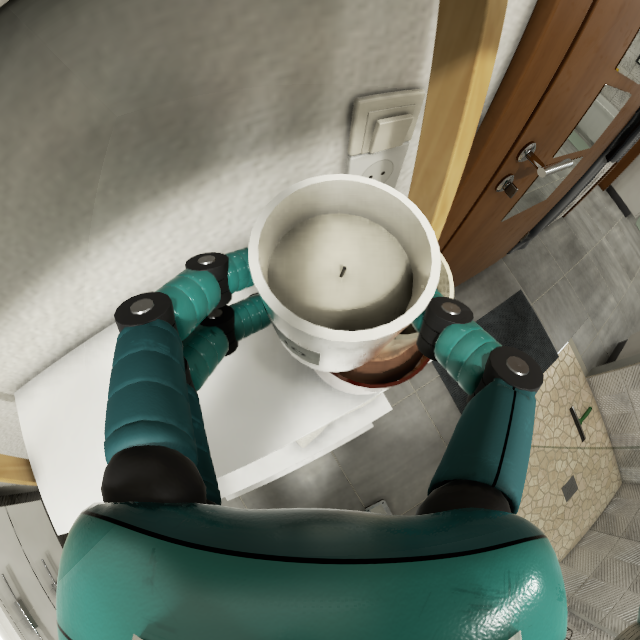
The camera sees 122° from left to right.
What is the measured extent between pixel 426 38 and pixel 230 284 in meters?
0.277

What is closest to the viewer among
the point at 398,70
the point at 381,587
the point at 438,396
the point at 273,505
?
the point at 381,587

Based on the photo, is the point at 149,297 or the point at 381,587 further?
the point at 149,297

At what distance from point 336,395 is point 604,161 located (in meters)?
1.429

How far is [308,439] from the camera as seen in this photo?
1.903ft

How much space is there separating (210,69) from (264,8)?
55 mm

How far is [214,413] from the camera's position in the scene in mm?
289

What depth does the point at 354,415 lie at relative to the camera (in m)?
0.626

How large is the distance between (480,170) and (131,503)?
1.775ft

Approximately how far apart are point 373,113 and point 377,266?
21.3 centimetres

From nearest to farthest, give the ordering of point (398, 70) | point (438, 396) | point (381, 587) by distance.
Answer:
point (381, 587)
point (398, 70)
point (438, 396)

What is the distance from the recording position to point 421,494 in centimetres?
113.7

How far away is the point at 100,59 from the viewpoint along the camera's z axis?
0.090m

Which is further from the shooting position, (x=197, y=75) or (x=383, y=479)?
(x=383, y=479)

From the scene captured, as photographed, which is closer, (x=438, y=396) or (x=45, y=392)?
(x=45, y=392)

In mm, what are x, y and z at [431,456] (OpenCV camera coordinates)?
(501, 614, 1193)

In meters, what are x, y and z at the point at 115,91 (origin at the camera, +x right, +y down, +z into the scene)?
(-0.125, -0.140, 0.115)

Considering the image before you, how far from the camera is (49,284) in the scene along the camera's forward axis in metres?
0.205

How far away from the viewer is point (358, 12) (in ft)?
0.441

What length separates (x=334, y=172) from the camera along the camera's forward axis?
0.304 meters

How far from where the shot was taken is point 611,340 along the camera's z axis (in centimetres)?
138.4

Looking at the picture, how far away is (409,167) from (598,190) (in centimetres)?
323.4

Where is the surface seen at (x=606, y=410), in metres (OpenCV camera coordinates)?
(1.747, 0.552, 1.177)
